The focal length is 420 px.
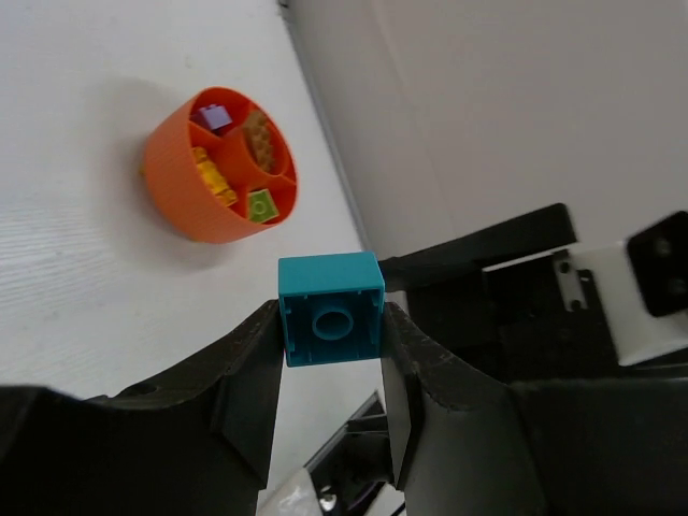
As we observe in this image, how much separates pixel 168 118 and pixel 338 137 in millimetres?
454

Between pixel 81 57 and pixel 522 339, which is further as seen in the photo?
pixel 81 57

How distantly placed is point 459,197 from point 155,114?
50.3 centimetres

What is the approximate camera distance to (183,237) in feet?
1.480

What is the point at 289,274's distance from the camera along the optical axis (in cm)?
13.4

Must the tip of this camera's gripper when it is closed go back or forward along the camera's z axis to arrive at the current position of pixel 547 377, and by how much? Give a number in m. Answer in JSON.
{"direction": "forward", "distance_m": 0.059}

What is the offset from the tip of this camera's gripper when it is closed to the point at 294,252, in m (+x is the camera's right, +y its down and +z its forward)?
(-0.070, -0.034, 0.452)

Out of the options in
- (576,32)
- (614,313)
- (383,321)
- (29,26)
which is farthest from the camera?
(576,32)

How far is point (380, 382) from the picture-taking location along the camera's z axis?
2.303 feet

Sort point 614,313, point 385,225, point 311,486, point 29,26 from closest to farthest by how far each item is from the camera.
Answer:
1. point 614,313
2. point 29,26
3. point 311,486
4. point 385,225

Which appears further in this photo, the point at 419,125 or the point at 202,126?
the point at 419,125

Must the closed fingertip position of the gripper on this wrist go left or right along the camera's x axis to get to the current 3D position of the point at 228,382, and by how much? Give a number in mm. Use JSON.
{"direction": "left", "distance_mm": 17}

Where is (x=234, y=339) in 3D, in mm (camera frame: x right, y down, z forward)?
(-28, 19, 106)

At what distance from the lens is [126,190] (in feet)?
1.345

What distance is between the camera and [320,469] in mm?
523

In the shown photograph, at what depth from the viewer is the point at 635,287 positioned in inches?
7.90

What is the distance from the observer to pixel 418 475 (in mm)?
65

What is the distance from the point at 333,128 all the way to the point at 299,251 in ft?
1.024

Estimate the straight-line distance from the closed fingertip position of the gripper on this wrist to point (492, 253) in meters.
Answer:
0.100

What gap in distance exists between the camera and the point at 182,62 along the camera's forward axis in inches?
20.32

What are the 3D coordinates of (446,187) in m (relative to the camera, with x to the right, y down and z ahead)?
(0.178, -0.137, 0.754)

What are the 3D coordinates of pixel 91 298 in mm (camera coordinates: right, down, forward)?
(-219, 29, 358)

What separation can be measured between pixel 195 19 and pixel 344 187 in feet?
1.148

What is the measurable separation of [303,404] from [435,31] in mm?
638

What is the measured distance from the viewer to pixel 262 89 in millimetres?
640

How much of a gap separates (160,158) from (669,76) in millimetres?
675

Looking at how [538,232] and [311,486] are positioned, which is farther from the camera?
[311,486]
